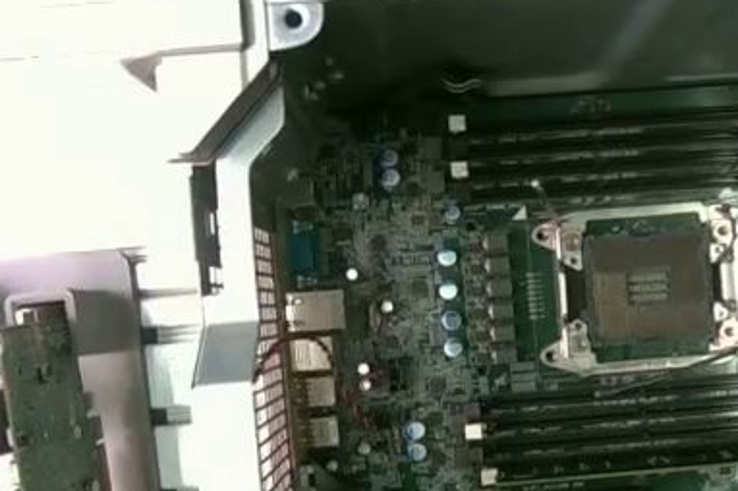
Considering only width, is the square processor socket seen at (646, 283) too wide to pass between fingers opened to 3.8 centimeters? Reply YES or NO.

YES

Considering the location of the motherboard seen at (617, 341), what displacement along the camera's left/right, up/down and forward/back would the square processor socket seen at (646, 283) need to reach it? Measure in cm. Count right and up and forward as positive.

[-1.4, -2.7, 0.0]

